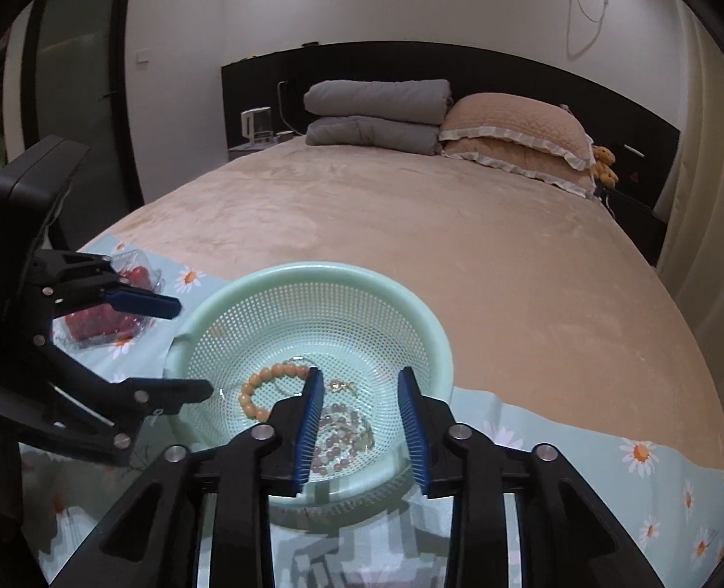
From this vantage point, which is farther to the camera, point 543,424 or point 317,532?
point 543,424

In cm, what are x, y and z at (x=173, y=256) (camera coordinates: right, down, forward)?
(-32.0, -6.6, 43.0)

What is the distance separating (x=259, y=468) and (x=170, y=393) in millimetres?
91

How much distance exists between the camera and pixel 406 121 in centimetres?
108.1

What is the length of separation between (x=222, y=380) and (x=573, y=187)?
125.2 cm

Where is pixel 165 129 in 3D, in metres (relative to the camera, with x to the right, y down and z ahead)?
(-1.274, -1.092, 1.396)

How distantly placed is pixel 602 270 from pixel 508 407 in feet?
1.42

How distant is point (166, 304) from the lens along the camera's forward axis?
172mm

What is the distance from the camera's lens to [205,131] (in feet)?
5.61

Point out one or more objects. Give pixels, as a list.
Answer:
- orange bead bracelet (260, 382)
- mint-green mesh basket (308, 271)
- pink bead bracelet (337, 440)

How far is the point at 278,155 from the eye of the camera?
104.2 cm

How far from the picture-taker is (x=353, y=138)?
116.4 centimetres

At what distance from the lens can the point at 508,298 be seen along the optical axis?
36.4 cm

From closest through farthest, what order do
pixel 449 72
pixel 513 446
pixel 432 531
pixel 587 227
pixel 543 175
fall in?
pixel 432 531 < pixel 513 446 < pixel 587 227 < pixel 543 175 < pixel 449 72

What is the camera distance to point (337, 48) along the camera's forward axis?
1.27 m

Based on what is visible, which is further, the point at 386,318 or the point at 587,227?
the point at 587,227

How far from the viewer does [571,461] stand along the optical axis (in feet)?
0.59

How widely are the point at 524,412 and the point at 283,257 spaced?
1.198 feet
